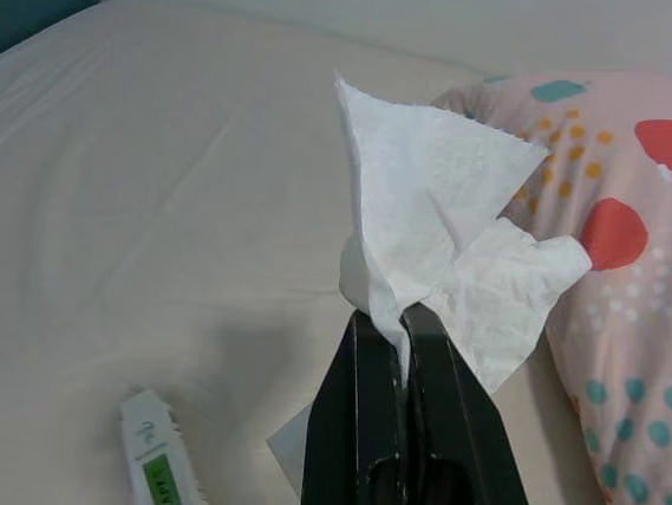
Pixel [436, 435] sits 7cm from the camera.
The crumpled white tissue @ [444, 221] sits 11cm from the camera.
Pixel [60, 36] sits 79cm from the camera.
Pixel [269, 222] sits 50cm from the camera.
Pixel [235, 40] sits 80cm from the camera.
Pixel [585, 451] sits 34cm from the camera.
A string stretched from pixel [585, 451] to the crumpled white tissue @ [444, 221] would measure 32cm.
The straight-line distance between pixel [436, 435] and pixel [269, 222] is 44cm.
